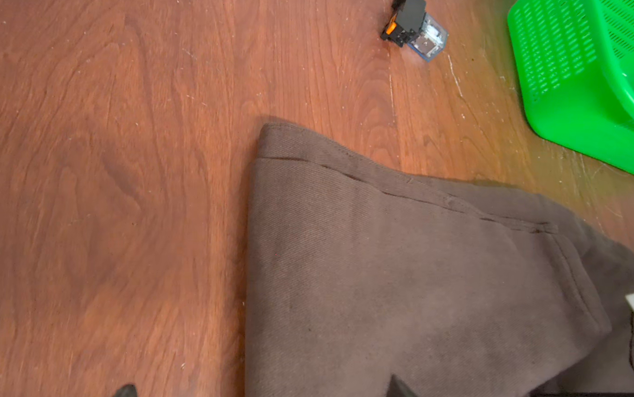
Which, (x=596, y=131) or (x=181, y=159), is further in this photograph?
(x=596, y=131)

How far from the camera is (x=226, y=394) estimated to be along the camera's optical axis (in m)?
0.183

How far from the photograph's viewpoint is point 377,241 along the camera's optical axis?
248 millimetres

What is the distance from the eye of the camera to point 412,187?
297 mm

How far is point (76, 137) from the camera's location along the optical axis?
17.9cm

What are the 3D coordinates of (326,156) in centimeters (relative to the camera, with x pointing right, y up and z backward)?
(0.5, 3.0, -25.4)

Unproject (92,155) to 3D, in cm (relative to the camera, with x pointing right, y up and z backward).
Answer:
(-14.5, 2.6, -18.1)

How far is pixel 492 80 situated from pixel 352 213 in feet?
1.056

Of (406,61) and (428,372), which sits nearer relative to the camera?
(428,372)

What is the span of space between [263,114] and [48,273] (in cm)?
18.3

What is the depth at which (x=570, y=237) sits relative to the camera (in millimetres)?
378

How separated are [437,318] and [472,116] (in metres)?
0.250

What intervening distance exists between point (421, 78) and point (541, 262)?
0.214 metres

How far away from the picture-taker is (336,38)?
32.9cm

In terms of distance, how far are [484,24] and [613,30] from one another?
0.251 metres

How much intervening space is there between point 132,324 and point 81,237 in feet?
0.190

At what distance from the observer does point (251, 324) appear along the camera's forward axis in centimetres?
18.8

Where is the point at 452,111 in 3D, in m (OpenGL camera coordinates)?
(0.148, 0.090, -0.392)

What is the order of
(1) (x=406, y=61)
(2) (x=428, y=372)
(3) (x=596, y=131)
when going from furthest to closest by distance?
(3) (x=596, y=131) → (1) (x=406, y=61) → (2) (x=428, y=372)

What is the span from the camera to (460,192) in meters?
0.341

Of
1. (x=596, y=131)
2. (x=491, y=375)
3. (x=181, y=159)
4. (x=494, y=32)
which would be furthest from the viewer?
(x=494, y=32)

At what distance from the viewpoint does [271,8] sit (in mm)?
296

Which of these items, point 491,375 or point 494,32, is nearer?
point 491,375
